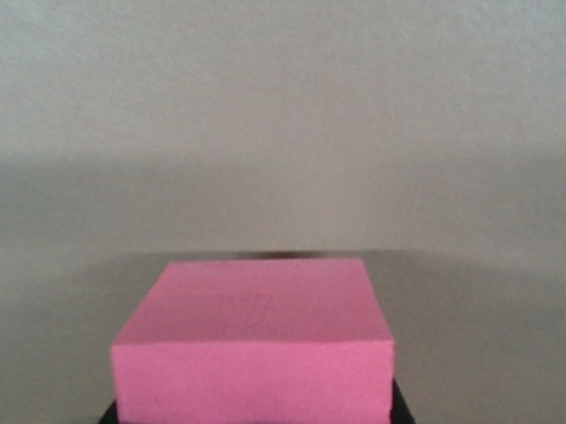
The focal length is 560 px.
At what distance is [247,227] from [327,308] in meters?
0.076

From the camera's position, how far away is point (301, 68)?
0.616 ft

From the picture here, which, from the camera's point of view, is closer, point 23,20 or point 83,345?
point 23,20

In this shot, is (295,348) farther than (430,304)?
No

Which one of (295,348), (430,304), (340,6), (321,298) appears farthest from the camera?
(430,304)

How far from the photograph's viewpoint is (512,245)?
19.5 cm

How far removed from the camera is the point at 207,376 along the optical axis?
117 mm

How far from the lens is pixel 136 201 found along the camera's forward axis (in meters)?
0.204

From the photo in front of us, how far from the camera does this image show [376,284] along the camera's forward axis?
0.665 feet

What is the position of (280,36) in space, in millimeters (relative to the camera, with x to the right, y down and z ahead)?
(-1, -59, 186)

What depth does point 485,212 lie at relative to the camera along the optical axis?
19.4 centimetres

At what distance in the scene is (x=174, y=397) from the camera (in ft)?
0.390

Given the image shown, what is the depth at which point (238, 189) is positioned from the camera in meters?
0.199

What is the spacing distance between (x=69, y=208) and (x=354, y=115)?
0.358 feet

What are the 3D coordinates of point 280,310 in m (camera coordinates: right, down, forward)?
(-0.001, 0.023, 0.131)

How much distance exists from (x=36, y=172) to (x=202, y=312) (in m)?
0.110

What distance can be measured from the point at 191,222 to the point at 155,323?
0.081m

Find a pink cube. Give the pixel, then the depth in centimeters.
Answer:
(254, 401), 11.9 centimeters
